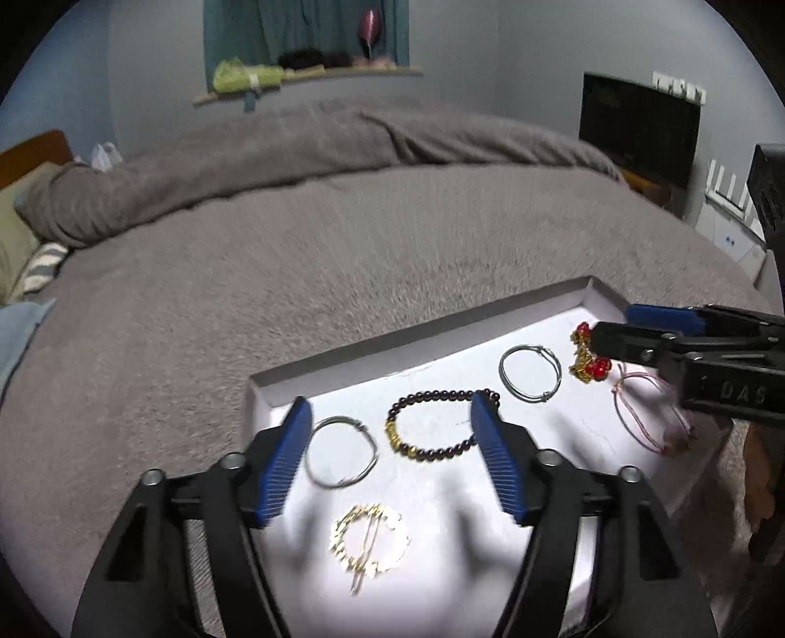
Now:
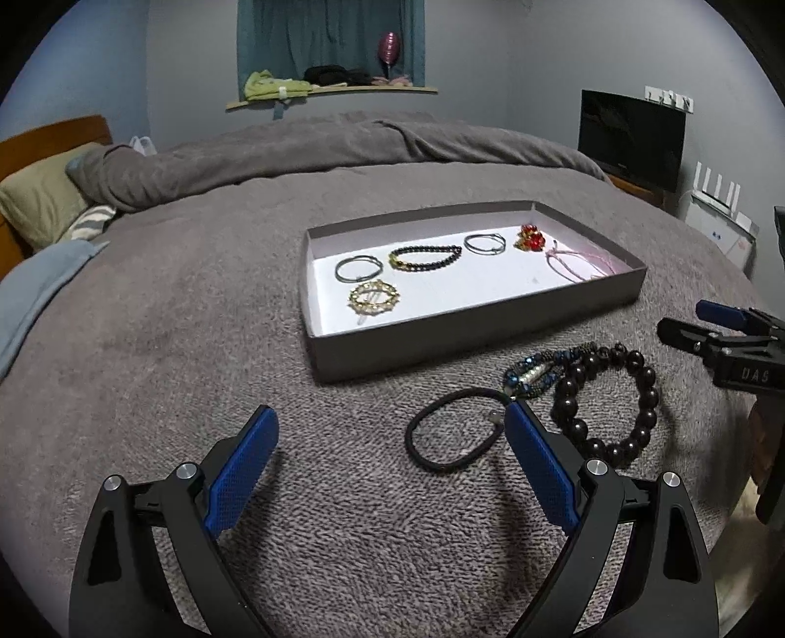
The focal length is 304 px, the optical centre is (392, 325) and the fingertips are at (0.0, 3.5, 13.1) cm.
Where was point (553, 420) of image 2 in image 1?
out of view
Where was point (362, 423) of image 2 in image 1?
out of view
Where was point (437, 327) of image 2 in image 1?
out of view
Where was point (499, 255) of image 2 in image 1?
[553, 398]
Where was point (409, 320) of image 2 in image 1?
out of view
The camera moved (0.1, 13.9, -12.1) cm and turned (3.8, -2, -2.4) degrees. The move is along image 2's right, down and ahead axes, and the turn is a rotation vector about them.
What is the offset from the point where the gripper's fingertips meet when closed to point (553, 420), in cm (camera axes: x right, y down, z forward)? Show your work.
Same point in image 1: out of view, so can't triangulate
Depth ≈ 13.9 cm
Right of the camera ≈ 8.6 cm
Down from the camera ≈ 5.1 cm
Offset = (right, down, depth) - fingertips = (8.6, 5.1, 13.9) - (0.0, 3.5, 13.1) = (8.6, 1.6, 0.8) cm
Would the fingertips close on that exact spot? no
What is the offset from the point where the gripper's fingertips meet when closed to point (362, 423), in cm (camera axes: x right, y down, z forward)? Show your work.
Same point in image 1: out of view, so can't triangulate
Depth ≈ 14.6 cm
Right of the camera ≈ -1.5 cm
Down from the camera ≈ 4.9 cm
Offset = (right, down, depth) - fingertips = (-1.5, 4.9, 14.6) - (0.0, 3.5, 13.1) = (-1.5, 1.4, 1.5) cm
Would the fingertips close on that exact spot? no
